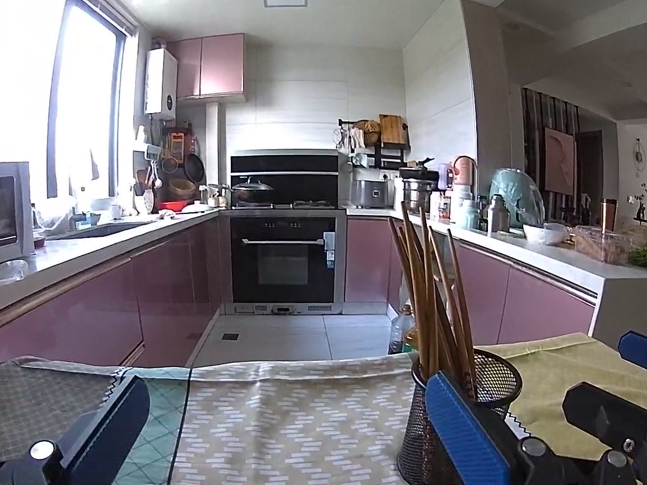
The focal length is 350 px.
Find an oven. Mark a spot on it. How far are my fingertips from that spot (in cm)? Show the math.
Where the fingertips would meet: at (286, 367), depth ≈ 13.1 cm
Oven: at (285, 265), depth ≈ 251.3 cm
Ahead = object depth − fingertip depth = 251.3 − 13.1 = 238.2 cm
Right of the fingertips ≈ -0.7 cm
Down from the fingertips ≈ -12.4 cm
Total distance = √(ahead² + right² + down²) = √(238.2² + (-0.7)² + (-12.4)²) = 238.5 cm
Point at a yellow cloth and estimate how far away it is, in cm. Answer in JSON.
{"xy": [550, 366], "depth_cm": 37.3}
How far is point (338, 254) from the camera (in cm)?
246.4
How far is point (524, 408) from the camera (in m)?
0.30
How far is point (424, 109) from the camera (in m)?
2.28
